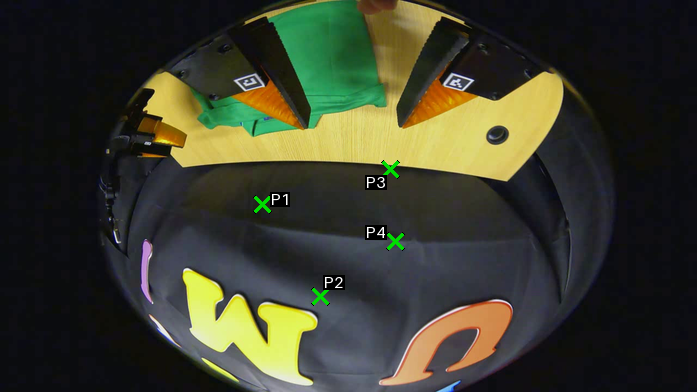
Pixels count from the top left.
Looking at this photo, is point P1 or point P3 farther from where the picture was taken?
point P3
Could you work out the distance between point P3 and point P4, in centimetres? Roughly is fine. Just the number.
17
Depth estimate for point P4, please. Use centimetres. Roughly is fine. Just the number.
28
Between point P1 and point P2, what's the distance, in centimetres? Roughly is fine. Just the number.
22
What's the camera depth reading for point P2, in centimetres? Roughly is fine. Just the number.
23
